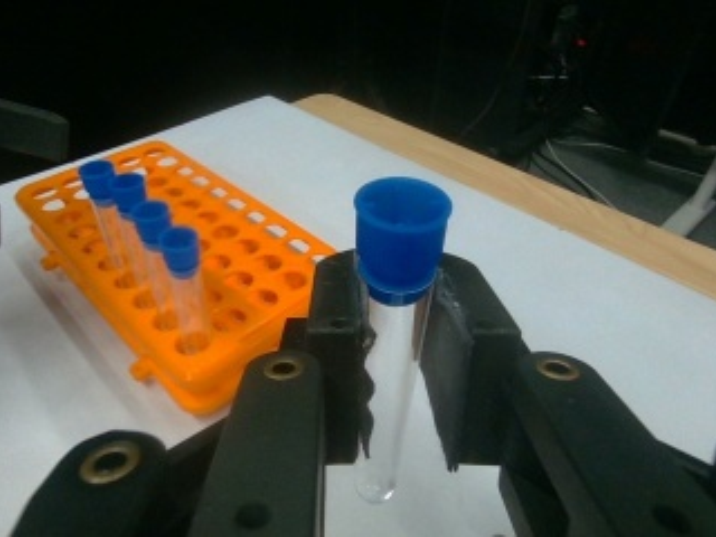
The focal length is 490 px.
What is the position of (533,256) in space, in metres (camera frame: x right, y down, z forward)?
(0.136, -0.010, 0.381)

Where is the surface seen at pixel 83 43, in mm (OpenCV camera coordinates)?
(-550, -452, 951)

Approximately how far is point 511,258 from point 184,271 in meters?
0.259

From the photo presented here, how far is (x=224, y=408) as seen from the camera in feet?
0.887

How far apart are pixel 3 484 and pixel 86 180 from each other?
158 millimetres

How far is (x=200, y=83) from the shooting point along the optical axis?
4.001 ft

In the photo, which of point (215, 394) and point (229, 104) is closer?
point (215, 394)

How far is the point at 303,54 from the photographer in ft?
4.851

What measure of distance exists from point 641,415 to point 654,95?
1536 mm

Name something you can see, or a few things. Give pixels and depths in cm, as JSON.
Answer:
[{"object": "table", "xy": [596, 303], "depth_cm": 34.3}, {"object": "tube", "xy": [397, 336], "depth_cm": 8.1}]

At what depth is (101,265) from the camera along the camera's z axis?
29.2 cm

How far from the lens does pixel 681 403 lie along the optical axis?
0.283m

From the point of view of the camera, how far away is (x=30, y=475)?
0.239m

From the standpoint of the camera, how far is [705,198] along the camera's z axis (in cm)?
147.5

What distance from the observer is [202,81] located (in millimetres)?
1226

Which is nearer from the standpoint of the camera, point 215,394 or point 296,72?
point 215,394

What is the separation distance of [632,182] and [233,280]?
174.7 cm

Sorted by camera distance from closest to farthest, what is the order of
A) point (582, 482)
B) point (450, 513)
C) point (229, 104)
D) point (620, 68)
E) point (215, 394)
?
point (582, 482), point (450, 513), point (215, 394), point (229, 104), point (620, 68)
